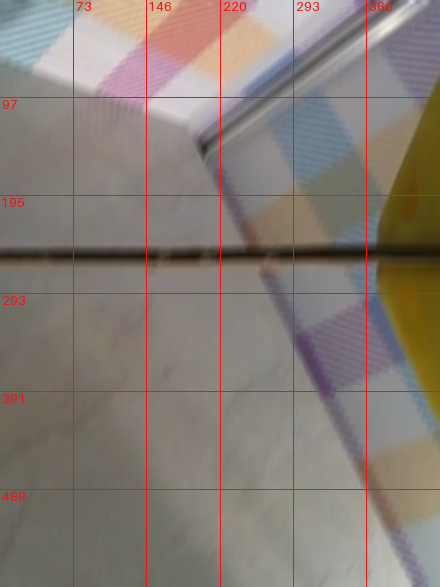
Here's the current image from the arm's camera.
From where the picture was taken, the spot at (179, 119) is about 0.780 metres away.
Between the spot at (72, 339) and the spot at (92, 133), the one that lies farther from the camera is the spot at (92, 133).
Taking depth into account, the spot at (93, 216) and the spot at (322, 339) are 0.393 metres apart.
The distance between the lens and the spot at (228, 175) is 0.867 metres.
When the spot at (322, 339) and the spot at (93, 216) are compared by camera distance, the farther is the spot at (322, 339).
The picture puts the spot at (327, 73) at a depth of 0.778 metres.
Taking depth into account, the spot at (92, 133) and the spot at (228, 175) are 0.306 metres apart.
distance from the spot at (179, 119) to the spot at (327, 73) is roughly 0.203 metres
